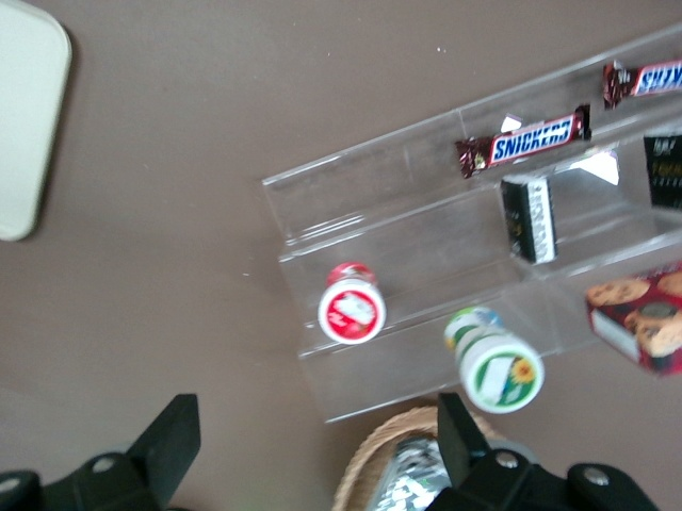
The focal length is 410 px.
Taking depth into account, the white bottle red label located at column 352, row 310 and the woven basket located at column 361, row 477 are thirty-two centimetres apart.
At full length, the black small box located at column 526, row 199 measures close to eight centimetres.
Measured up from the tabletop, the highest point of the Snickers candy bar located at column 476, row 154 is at five centimetres.
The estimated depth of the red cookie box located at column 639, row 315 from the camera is thirty centimetres.
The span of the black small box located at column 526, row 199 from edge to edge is four centimetres.
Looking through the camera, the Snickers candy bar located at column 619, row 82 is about forty-two centimetres away.
